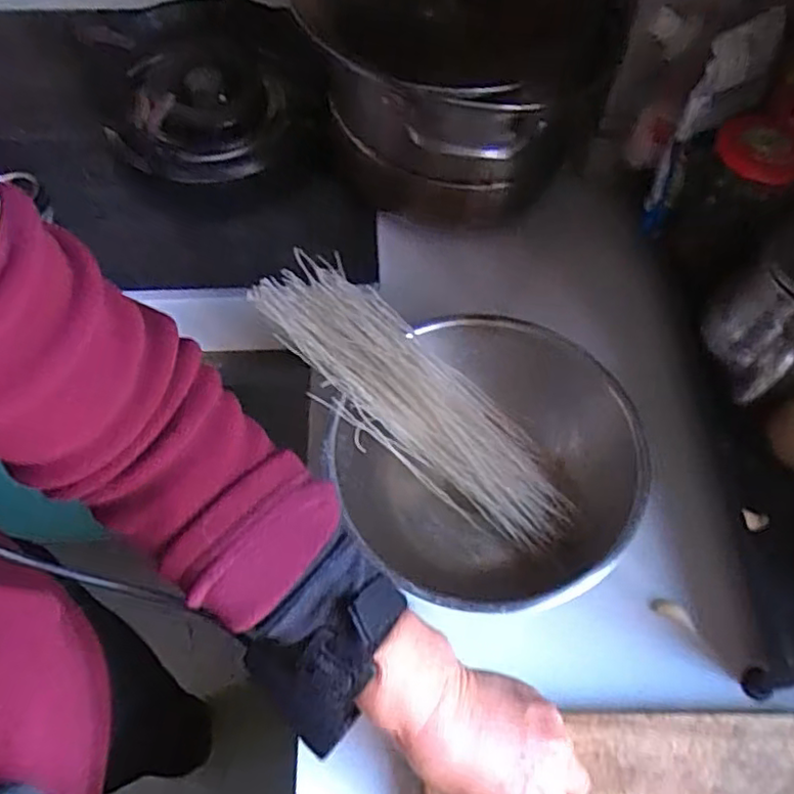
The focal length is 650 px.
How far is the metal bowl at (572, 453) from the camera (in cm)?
48.7
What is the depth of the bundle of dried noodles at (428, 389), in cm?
48.2
